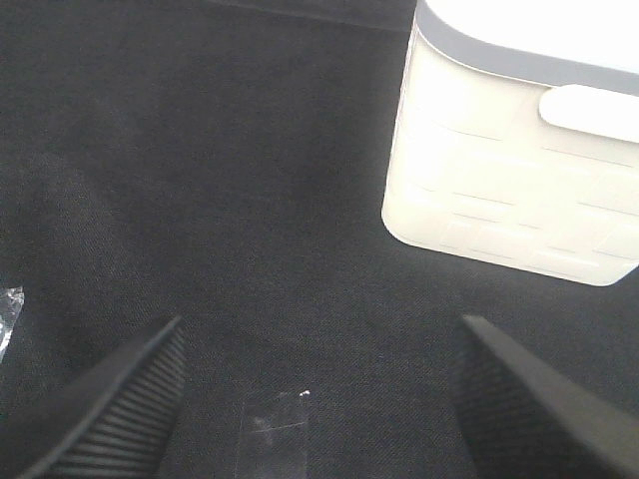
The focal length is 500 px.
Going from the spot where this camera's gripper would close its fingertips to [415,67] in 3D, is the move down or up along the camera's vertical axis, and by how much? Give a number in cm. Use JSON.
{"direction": "up", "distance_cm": 12.9}

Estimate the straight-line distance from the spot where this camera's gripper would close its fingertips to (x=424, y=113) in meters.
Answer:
0.240

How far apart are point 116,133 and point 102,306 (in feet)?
0.638

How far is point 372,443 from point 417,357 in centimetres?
7.4

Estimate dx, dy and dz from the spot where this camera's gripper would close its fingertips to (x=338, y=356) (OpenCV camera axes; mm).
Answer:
(14, 70, 257)

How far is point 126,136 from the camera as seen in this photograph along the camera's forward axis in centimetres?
49.5

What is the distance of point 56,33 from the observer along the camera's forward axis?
586 millimetres

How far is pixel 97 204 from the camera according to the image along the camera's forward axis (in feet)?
1.445

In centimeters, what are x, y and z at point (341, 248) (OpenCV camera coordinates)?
(2.0, 2.4, 44.0)

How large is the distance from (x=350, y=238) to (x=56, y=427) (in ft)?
1.258

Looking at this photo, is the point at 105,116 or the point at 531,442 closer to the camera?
the point at 531,442

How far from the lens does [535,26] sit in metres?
0.278

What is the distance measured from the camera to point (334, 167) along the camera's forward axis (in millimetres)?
503

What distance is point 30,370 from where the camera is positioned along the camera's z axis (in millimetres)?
346

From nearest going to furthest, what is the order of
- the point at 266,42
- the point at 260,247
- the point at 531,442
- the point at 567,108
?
the point at 531,442 < the point at 567,108 < the point at 260,247 < the point at 266,42

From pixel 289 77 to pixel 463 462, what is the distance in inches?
17.04

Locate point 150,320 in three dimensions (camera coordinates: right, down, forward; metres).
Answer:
(-0.128, 0.074, 0.379)

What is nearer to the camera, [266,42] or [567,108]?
[567,108]

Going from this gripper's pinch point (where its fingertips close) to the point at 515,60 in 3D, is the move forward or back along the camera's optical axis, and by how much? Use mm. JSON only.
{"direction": "forward", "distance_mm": 154}

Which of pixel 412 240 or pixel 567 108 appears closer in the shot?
pixel 567 108

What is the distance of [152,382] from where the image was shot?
0.316 feet

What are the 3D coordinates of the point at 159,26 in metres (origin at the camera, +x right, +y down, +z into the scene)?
(-0.196, -0.239, 0.615)

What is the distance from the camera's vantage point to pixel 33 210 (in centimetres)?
42.8

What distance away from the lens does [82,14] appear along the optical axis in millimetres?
614

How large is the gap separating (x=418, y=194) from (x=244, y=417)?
0.676 feet

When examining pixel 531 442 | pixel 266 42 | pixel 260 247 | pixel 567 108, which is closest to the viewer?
pixel 531 442
